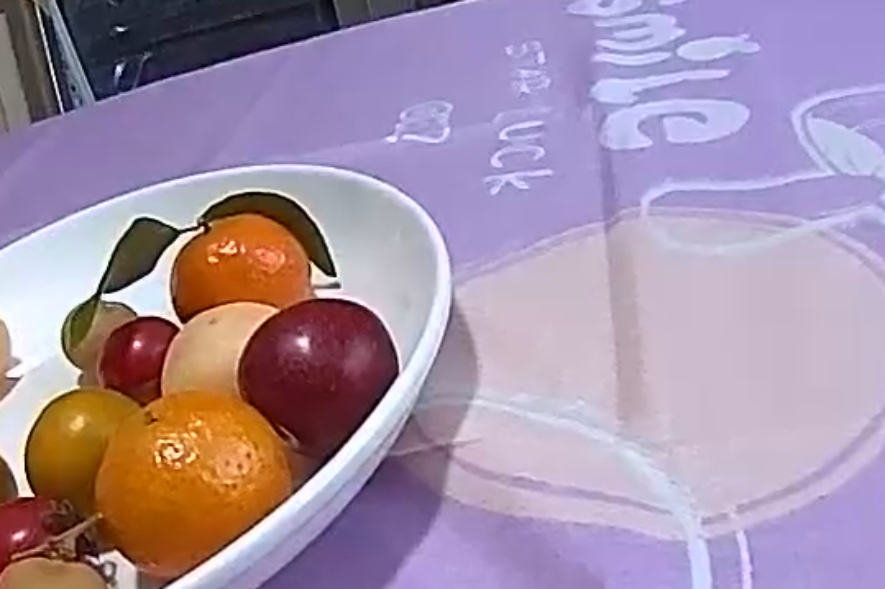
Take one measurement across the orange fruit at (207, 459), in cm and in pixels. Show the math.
True span ≈ 4.8 cm
Opposite edges: (106, 534), (264, 418)
Apparent span = √((264 - 106)² + (534 - 418)²) = 196 px
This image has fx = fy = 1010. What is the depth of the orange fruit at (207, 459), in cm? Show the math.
Distance = focal length · true span / apparent span = 1010 · 4.8 / 196 = 24.7 cm
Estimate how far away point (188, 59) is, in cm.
139.6
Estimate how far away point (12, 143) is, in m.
0.692
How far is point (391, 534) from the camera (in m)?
0.259
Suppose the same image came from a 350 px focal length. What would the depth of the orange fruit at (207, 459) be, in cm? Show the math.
Distance = focal length · true span / apparent span = 350 · 4.8 / 196 = 8.6 cm
